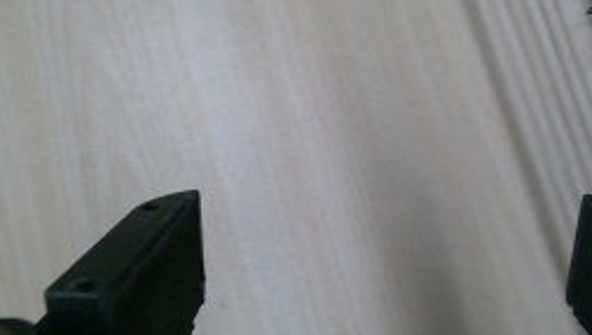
camera to the surface at (551, 40) distance pls
(in mm) Digits only. 165
camera to the surface at (434, 73) distance pls
(in mm) Digits only. 173
camera to the surface at (429, 50) distance pls
(in mm) Digits only. 174
camera to the surface at (52, 209) distance pls
(in mm) Digits only. 199
camera to the surface at (183, 90) distance pls
(in mm) Digits only. 193
camera to the surface at (92, 69) distance pls
(in mm) Digits only. 202
The surface at (551, 40) to the surface at (508, 270), how far, in mm? Digits only. 78
